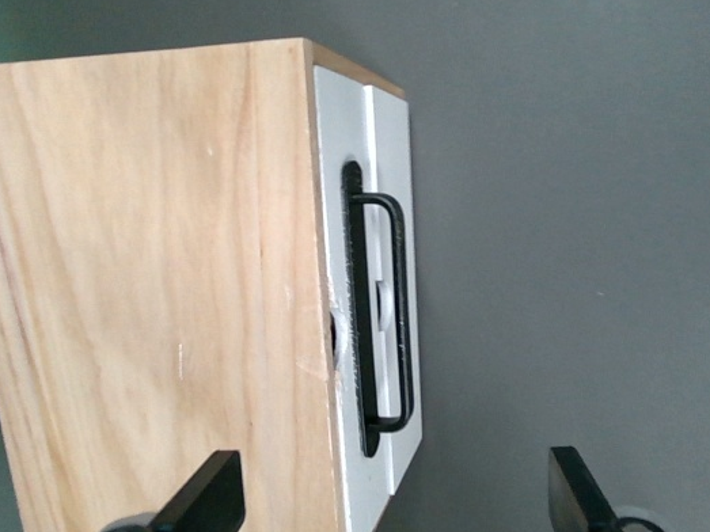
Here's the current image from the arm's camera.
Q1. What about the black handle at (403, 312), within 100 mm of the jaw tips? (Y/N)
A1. N

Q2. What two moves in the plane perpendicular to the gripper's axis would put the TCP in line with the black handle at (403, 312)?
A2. left: 8 mm, up: 25 mm

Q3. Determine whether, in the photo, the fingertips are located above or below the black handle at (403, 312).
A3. below

